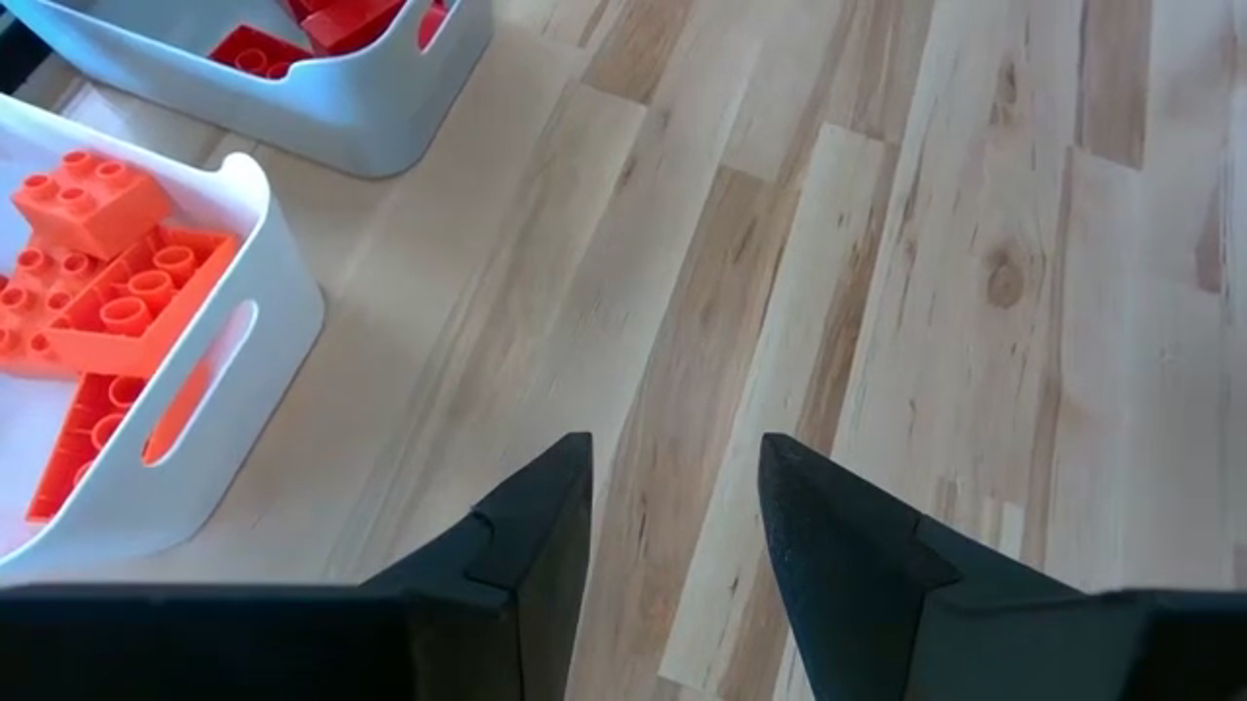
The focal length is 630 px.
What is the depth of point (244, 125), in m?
0.28
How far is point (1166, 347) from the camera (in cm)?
30.3
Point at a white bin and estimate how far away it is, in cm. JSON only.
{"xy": [353, 113], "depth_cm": 24.6}
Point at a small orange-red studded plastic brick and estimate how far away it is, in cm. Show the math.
Pixel: (92, 203)
Edge pixels: (41, 238), (139, 168)
Apparent span = √((139 - 41)² + (238 - 168)²) = 120 px
True span ≈ 4.4 cm
Distance = focal length · true span / apparent span = 630 · 4.4 / 120 = 23.1 cm
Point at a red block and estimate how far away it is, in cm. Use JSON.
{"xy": [254, 51], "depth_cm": 27.9}
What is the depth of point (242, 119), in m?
0.27
